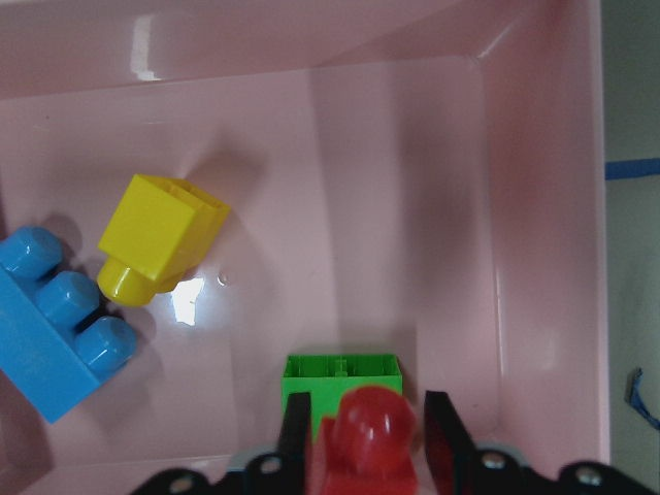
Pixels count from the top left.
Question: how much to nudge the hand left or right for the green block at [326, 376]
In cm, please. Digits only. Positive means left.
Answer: +1.5

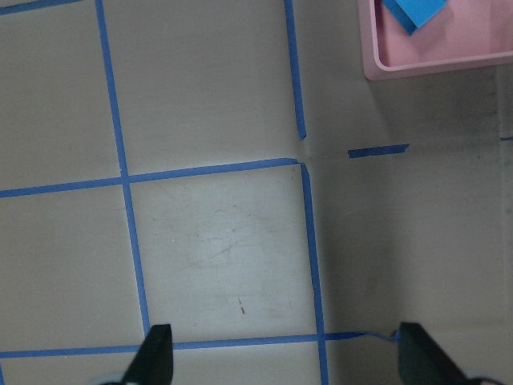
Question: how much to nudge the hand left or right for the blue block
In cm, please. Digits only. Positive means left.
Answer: -15.5

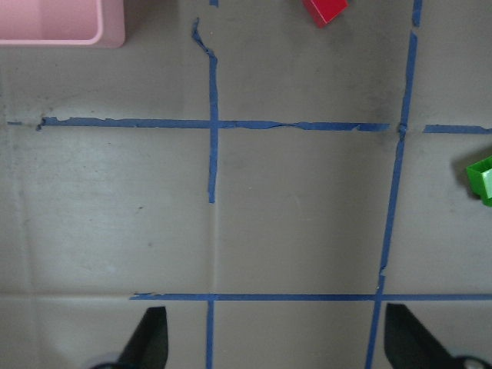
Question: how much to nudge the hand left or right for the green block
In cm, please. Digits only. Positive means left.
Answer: -27.4

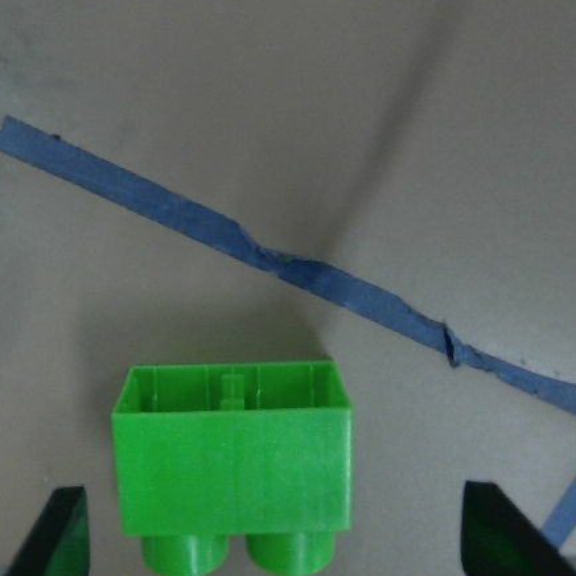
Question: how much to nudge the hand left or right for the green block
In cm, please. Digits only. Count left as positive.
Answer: +0.8

